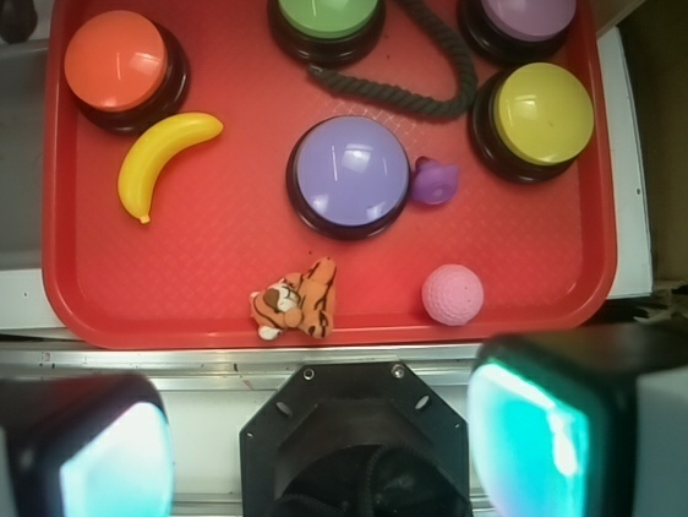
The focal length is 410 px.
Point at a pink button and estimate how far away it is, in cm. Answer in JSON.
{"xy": [528, 0], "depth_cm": 26.8}
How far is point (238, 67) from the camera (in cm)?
30.4
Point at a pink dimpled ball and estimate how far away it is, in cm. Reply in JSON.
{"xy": [452, 295], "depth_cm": 26.8}
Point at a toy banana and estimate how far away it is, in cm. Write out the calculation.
Pixel: (162, 159)
Edges: (122, 206), (197, 113)
Apparent size = √((197 − 122)² + (206 − 113)²) = 119 px
Physical size ≈ 8.5 cm
Distance from the camera = focal length × physical size ÷ apparent size = 410 × 8.5 ÷ 119 = 29.3 cm
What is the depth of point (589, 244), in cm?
29.3
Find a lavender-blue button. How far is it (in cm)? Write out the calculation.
Pixel: (350, 173)
Edges: (348, 115), (348, 239)
Apparent size = 239 − 115 = 124 px
Physical size ≈ 8.4 cm
Distance from the camera = focal length × physical size ÷ apparent size = 410 × 8.4 ÷ 124 = 27.8 cm
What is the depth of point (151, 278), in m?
0.30
